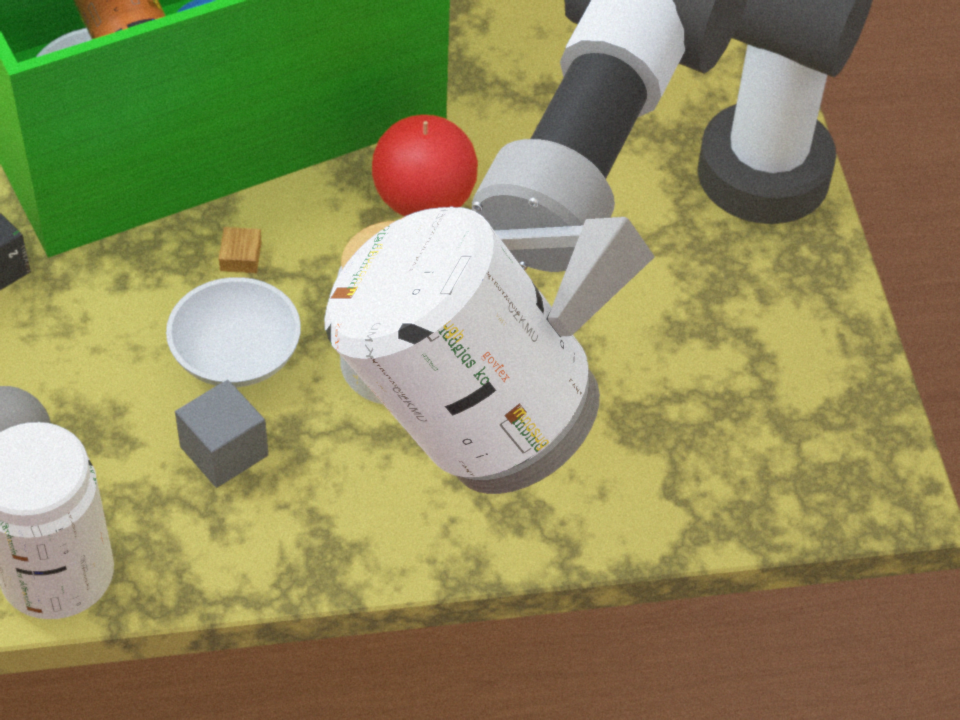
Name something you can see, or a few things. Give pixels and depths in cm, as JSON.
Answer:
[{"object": "cube", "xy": [222, 433], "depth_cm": 122.9}, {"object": "block", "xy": [240, 250], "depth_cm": 135.2}]

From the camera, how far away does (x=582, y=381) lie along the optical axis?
3.034 ft

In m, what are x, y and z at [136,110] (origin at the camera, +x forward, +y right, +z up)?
(1.299, -0.220, 0.160)

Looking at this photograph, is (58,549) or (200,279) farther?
(200,279)

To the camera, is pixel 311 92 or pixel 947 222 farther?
pixel 947 222

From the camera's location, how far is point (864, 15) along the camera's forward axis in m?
1.30

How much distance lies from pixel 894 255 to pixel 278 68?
1.10 m

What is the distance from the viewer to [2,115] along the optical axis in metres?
1.32

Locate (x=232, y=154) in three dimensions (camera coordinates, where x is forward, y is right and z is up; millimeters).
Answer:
(1372, -168, 139)

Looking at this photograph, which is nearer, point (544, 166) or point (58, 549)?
point (544, 166)

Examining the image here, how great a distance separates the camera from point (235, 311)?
4.356 ft

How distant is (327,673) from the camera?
1.91 meters

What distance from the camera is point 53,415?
128.2 centimetres

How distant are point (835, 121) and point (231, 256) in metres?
1.20

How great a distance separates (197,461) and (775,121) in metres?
0.44

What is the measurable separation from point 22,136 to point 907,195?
4.251 ft

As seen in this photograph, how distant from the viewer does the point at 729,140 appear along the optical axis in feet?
4.59

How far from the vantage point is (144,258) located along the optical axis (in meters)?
1.36
